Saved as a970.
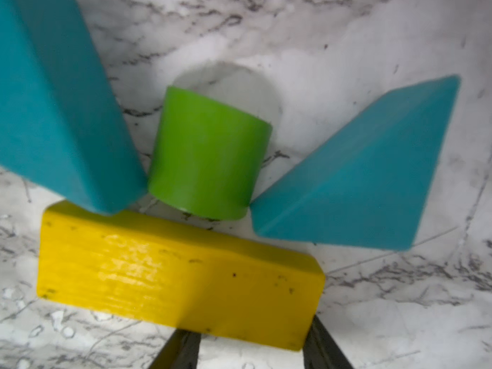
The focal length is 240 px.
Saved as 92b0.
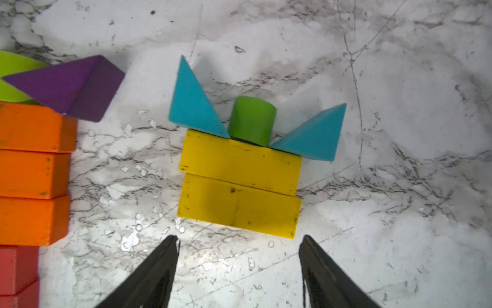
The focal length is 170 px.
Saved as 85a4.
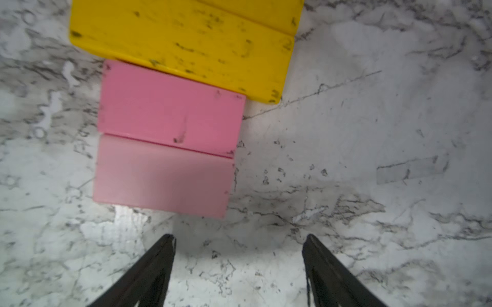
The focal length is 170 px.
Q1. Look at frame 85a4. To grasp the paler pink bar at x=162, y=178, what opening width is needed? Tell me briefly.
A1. Looks like 0.029 m.

